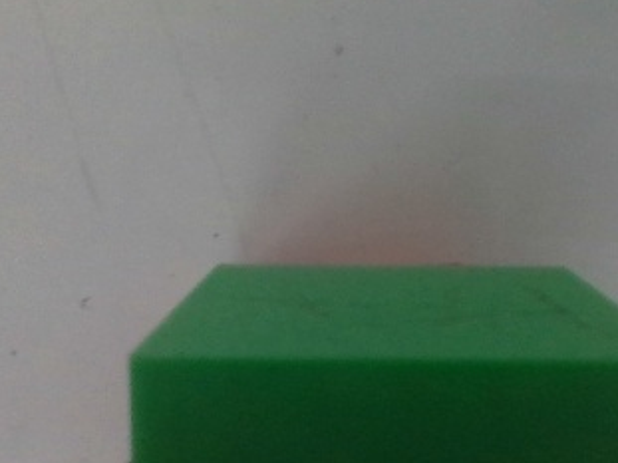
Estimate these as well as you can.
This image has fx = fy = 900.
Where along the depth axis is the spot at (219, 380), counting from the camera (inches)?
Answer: 3.5 inches
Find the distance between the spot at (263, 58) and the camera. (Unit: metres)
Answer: 0.188 metres
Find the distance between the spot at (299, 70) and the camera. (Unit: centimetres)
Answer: 18.8 centimetres
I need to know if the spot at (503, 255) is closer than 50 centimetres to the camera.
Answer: yes
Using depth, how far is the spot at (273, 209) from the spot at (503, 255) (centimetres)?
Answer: 4.9 centimetres
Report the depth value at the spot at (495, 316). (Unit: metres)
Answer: 0.112 metres
